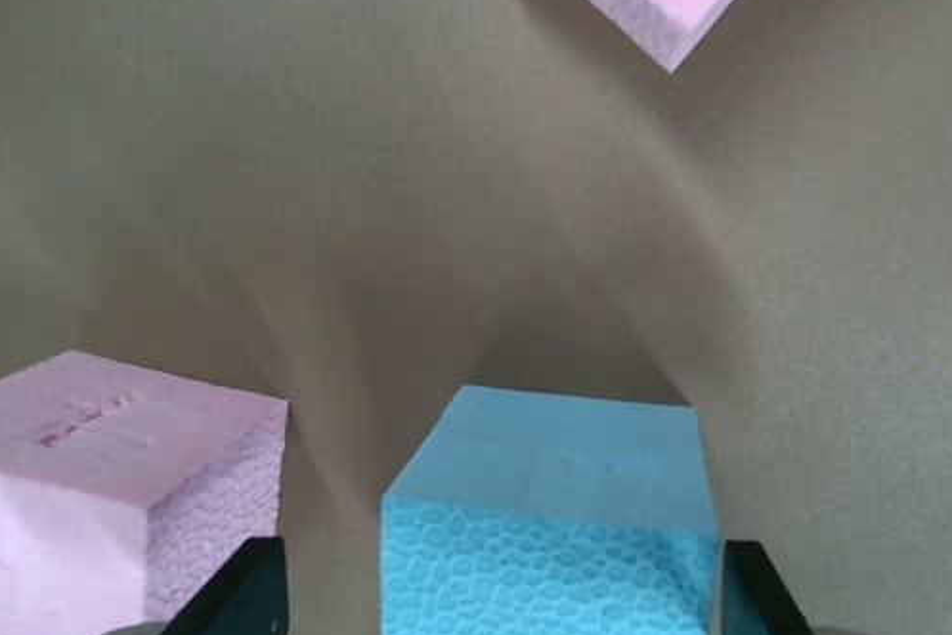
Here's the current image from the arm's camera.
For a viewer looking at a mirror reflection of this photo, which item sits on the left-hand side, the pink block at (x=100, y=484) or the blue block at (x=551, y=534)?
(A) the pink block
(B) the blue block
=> B
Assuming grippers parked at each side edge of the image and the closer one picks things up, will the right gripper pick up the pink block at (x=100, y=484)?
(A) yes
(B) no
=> B
